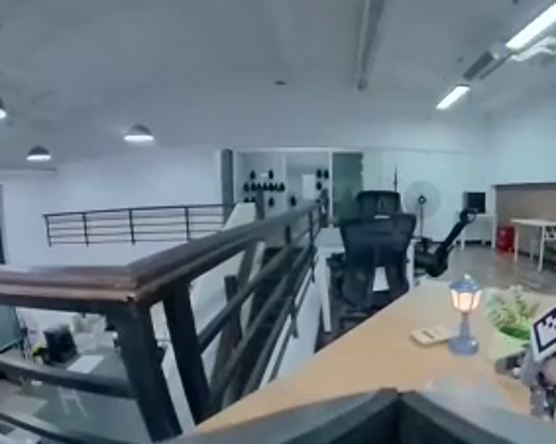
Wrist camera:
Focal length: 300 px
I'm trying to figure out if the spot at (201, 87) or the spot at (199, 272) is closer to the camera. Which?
spot at (199, 272)
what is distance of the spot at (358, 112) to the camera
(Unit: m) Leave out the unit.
5.37
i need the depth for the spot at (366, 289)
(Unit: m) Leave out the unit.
1.84
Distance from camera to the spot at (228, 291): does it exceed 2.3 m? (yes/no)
Yes
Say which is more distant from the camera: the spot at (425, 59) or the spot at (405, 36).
spot at (425, 59)
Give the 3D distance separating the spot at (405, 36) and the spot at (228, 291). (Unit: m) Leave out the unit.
4.50
